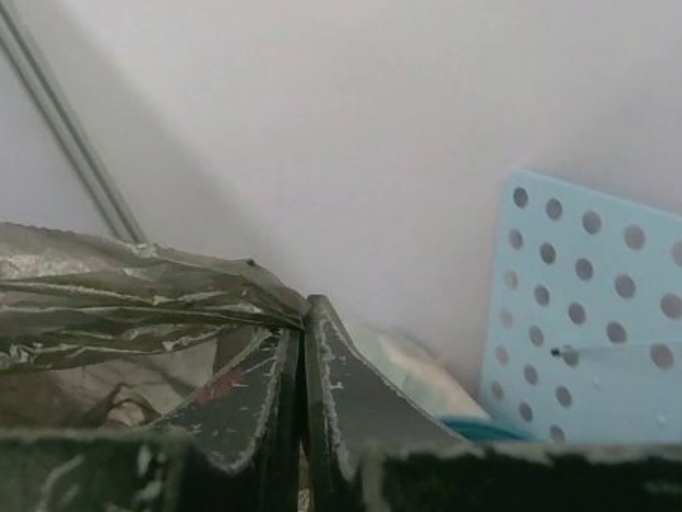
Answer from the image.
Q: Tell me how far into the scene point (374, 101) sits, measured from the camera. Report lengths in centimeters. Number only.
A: 66.1
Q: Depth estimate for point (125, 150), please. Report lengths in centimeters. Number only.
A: 87.7
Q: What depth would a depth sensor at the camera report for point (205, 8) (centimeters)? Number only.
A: 67.6
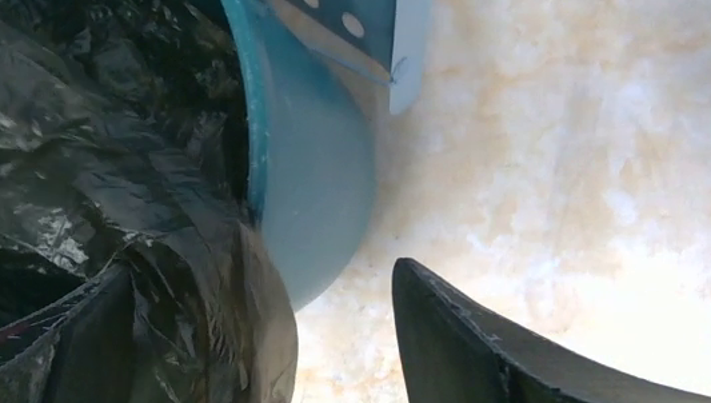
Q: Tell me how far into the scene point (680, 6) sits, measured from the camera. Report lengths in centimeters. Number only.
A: 39.0
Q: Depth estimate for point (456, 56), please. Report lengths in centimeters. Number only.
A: 42.4
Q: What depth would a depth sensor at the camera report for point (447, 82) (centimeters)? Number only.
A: 42.6
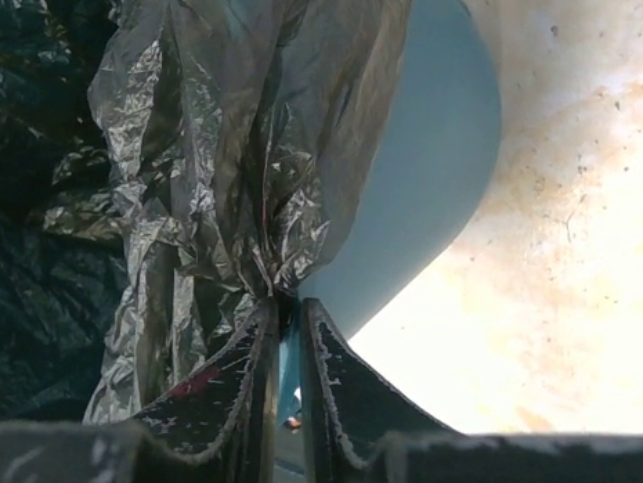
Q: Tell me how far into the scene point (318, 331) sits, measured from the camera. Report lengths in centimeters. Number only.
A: 11.4
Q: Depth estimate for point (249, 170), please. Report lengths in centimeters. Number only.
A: 13.7
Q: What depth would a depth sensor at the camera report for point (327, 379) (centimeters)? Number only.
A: 9.1
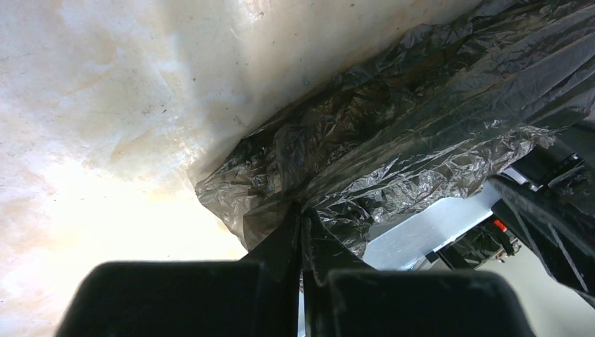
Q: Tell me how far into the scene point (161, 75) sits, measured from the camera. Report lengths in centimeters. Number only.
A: 11.4
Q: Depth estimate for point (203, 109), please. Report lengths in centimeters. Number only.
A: 13.5
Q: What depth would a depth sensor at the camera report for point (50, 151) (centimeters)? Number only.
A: 11.3
